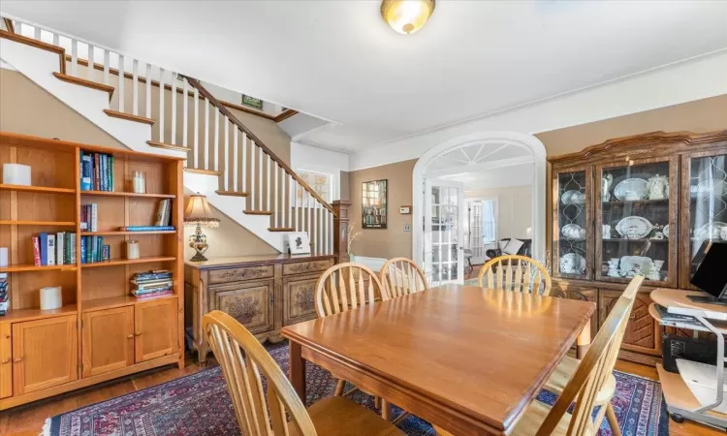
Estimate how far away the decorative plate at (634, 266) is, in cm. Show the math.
Opposite edges: (619, 266), (652, 266)
Physical size ≈ 30.3 cm
Size in the image = 652 - 619 = 33 px
Focal length ≈ 310 px
Distance = focal length × physical size / size in the image = 310 × 30.3 / 33 = 284.6 cm
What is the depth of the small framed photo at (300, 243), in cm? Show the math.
Opposite edges: (287, 240), (310, 240)
Physical size ≈ 26.1 cm
Size in the image = 310 - 287 = 23 px
Distance = focal length × physical size / size in the image = 310 × 26.1 / 23 = 351.8 cm
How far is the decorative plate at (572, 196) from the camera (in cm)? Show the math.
Opposite edges: (560, 196), (585, 197)
Physical size ≈ 25.4 cm
Size in the image = √((585 - 560)² + (197 - 196)²) = 25 px
Distance = focal length × physical size / size in the image = 310 × 25.4 / 25 = 315.0 cm
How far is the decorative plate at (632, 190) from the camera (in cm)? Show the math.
Opposite edges: (613, 189), (647, 189)
Physical size ≈ 31.4 cm
Size in the image = 647 - 613 = 34 px
Distance = focal length × physical size / size in the image = 310 × 31.4 / 34 = 286.3 cm
